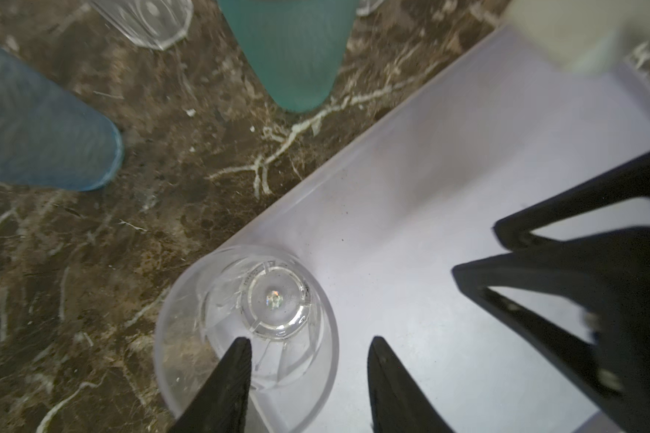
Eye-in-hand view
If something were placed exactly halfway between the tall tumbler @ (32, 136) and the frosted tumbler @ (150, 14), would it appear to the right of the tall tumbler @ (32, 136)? yes
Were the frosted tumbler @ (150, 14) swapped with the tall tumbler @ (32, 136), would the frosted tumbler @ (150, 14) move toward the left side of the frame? yes
